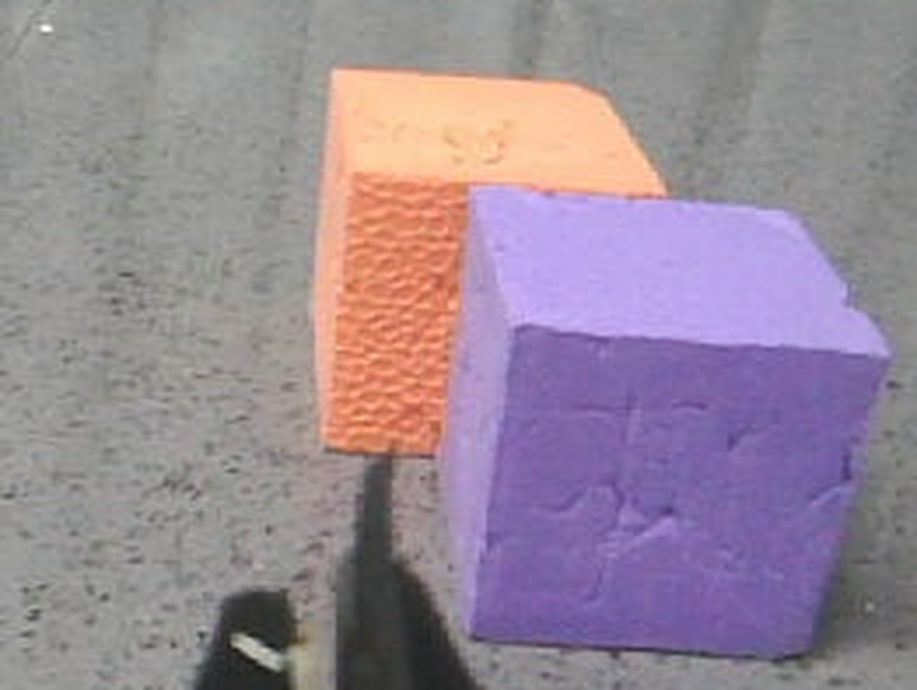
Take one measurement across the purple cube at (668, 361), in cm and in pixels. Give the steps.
Real size ~ 7.8 cm
Edges: (645, 644), (681, 204)
Size in the image = sqrt((681 - 645)**2 + (644 - 204)**2) = 441 px
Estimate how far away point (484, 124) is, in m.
0.35
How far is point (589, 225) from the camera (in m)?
0.30
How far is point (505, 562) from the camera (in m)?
0.28
